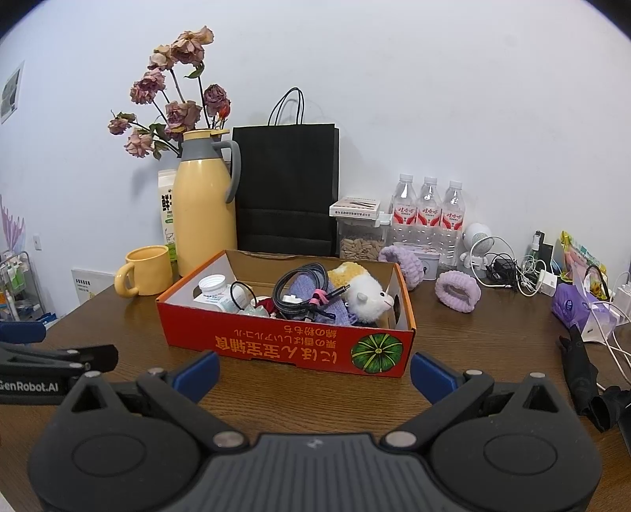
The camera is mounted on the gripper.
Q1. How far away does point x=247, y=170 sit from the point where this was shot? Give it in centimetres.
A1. 63.5 cm

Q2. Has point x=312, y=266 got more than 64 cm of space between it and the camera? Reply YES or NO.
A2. NO

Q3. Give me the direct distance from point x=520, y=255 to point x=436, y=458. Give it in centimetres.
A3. 83.4 cm

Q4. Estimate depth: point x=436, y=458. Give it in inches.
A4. 1.9 in

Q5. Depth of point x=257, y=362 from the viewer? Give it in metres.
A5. 0.351 m

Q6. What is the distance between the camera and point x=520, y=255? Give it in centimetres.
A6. 67.0 cm

